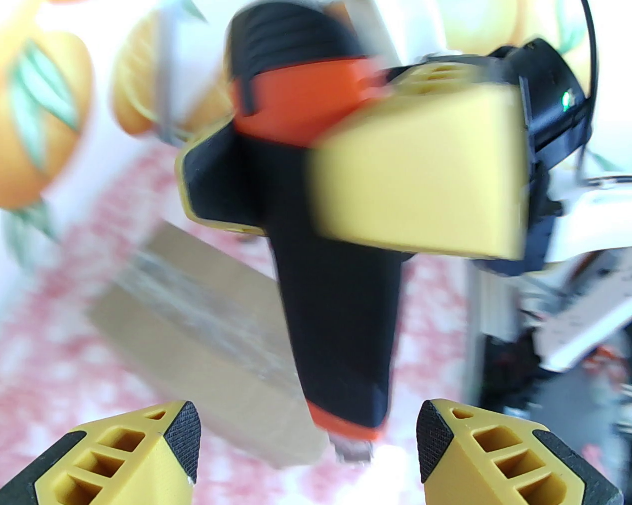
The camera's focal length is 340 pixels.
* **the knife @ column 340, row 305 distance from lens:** 3in
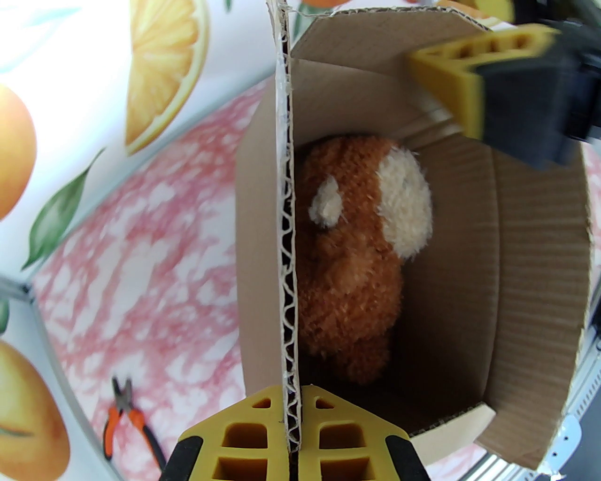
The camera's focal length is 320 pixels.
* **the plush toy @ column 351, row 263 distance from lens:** 8in
